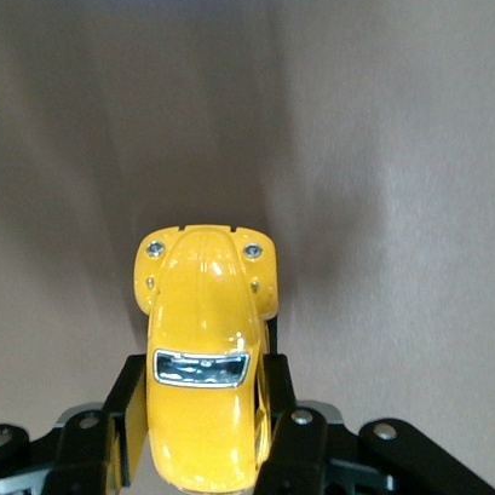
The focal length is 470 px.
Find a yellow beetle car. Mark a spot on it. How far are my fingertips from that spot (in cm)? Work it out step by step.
Where the fingertips would meet: pixel (208, 376), depth ~ 16.4 cm
Yellow beetle car: pixel (205, 277), depth ~ 13.7 cm
Ahead = object depth - fingertip depth = 13.7 - 16.4 = -2.7 cm
Right of the fingertips ~ 0.1 cm
Down from the fingertips ~ -3.9 cm
Total distance = sqrt(ahead**2 + right**2 + down**2) = sqrt((-2.7)**2 + 0.1**2 + (-3.9)**2) = 4.7 cm
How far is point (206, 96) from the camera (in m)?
0.145
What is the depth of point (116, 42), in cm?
14.3
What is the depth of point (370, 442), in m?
0.105
